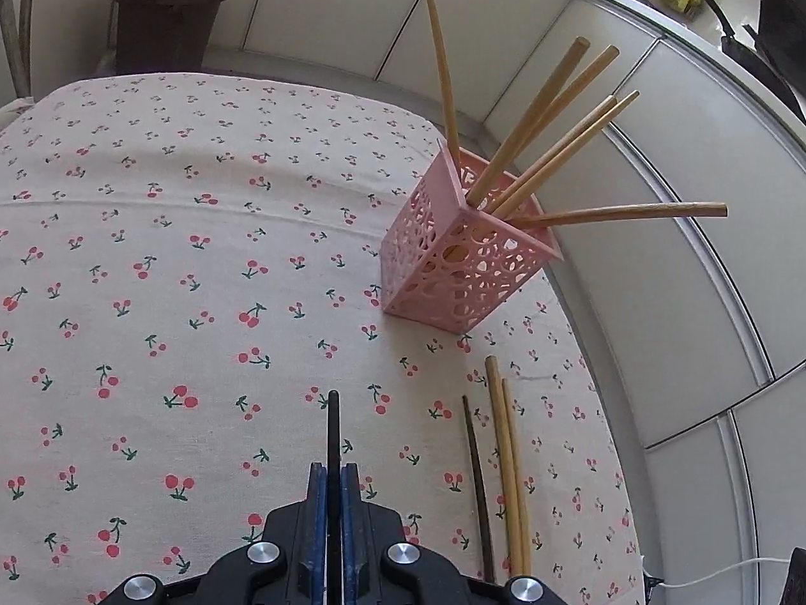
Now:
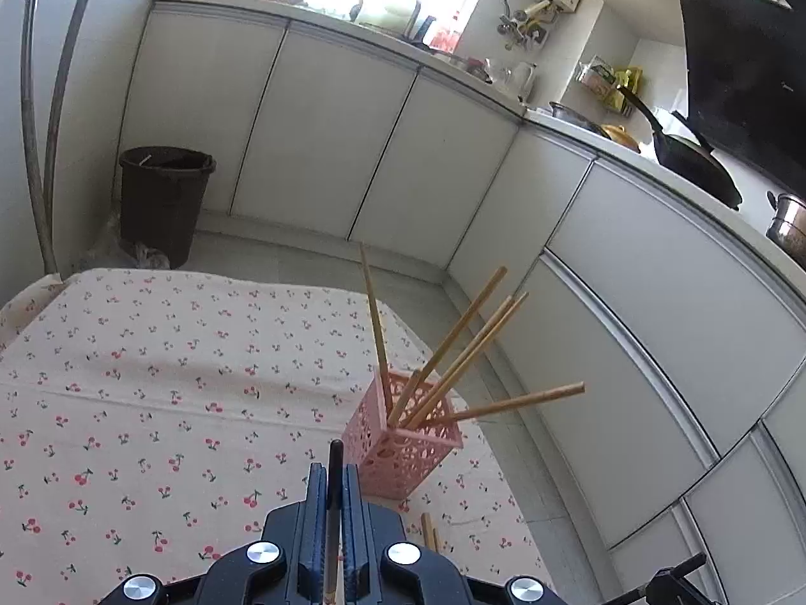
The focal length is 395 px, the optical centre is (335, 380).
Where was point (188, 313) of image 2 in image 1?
[182, 106]
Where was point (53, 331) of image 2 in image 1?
[11, 145]
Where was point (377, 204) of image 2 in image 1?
[411, 45]
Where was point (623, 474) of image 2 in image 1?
[669, 368]
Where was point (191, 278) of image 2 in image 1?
[191, 77]
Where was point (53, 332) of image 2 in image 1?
[11, 145]
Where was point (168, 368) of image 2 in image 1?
[149, 158]
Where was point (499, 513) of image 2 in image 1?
[571, 375]
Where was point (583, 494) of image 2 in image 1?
[623, 381]
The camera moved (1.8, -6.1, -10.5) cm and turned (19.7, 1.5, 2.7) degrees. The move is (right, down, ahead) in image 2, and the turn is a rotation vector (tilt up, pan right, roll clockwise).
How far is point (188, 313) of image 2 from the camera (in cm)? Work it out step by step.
Same point in image 1: (182, 106)
Lens distortion: too large to triangulate
Estimated depth ~ 45.9 cm
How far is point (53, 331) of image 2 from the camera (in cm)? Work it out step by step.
Same point in image 1: (11, 145)
Lens distortion: too large to triangulate
Estimated depth ~ 37.1 cm
